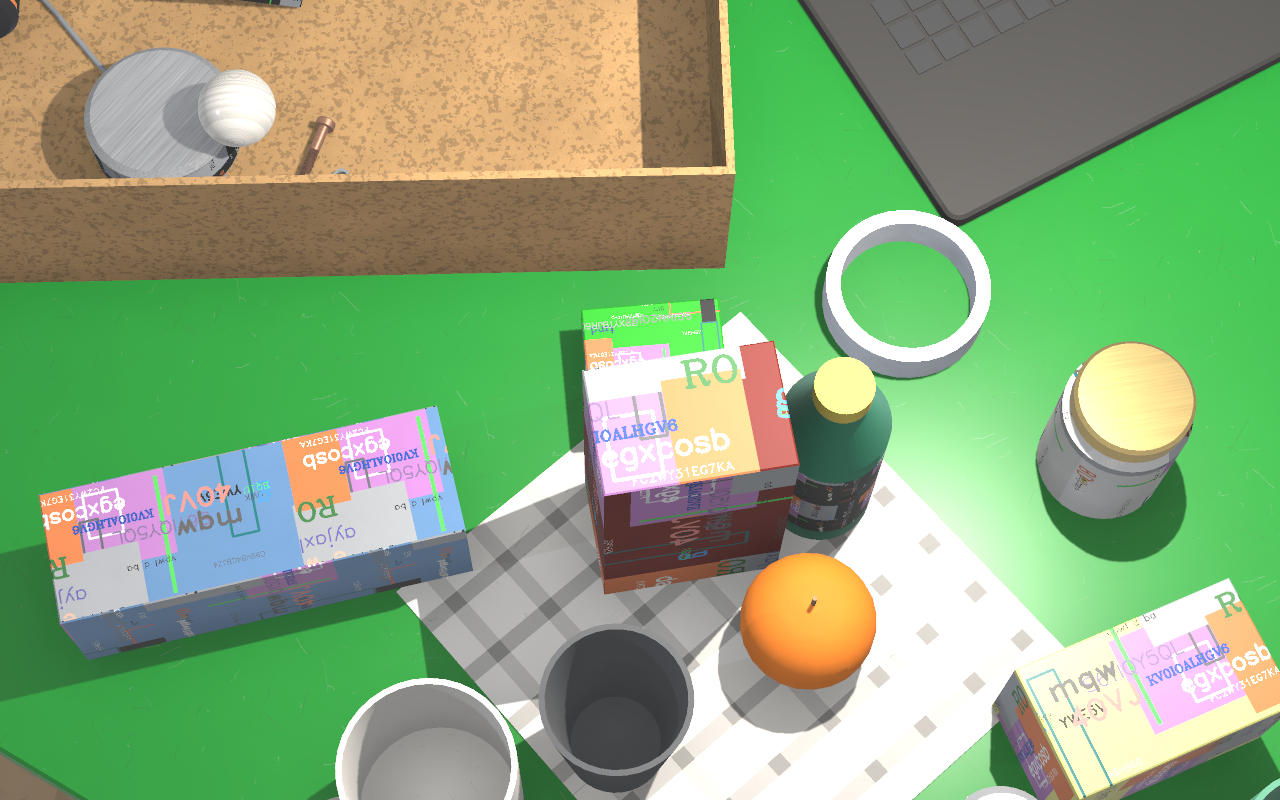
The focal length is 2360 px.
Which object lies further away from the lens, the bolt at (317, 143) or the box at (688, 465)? The bolt
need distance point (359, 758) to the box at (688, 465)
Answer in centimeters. Roughly 23 cm
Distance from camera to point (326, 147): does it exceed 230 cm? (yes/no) No
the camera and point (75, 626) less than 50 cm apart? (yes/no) No
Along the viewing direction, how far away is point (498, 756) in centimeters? Roughly 124 cm
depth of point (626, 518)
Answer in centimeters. Roughly 116 cm
